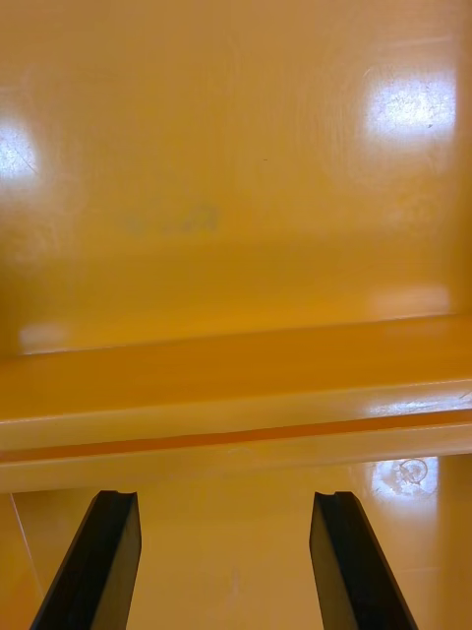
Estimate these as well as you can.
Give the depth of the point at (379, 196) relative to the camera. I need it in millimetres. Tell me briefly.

The point at (379, 196) appears at a camera distance of 196 millimetres.

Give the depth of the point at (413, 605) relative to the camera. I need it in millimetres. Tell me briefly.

The point at (413, 605) appears at a camera distance of 272 millimetres.

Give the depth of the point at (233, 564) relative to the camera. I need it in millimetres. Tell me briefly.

The point at (233, 564) appears at a camera distance of 261 millimetres.

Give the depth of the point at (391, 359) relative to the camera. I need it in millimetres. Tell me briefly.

The point at (391, 359) appears at a camera distance of 178 millimetres.

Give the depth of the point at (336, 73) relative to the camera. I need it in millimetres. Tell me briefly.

The point at (336, 73) appears at a camera distance of 180 millimetres.

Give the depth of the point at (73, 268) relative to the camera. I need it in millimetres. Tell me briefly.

The point at (73, 268) appears at a camera distance of 208 millimetres.

